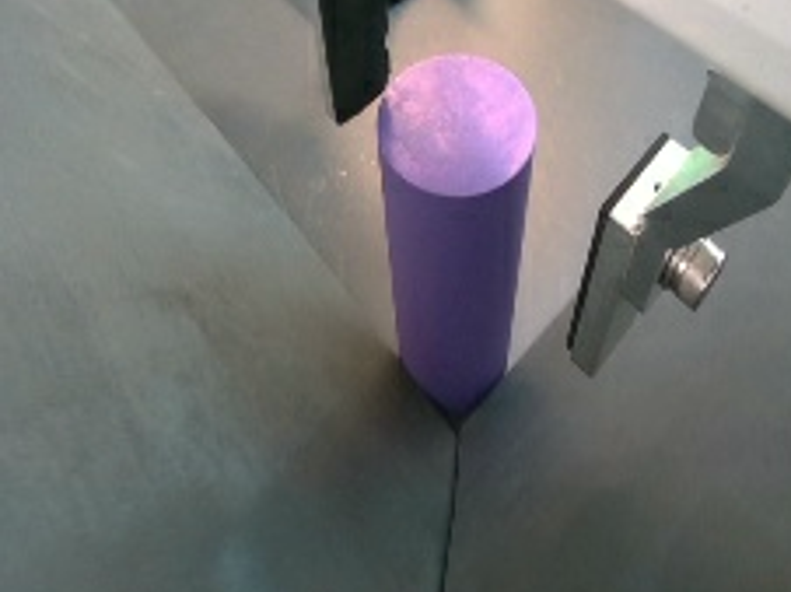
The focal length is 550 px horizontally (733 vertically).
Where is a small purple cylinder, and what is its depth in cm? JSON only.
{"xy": [456, 131], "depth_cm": 16.6}
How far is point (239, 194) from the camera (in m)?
0.260
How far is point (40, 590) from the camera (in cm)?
9.8
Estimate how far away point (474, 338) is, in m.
0.198
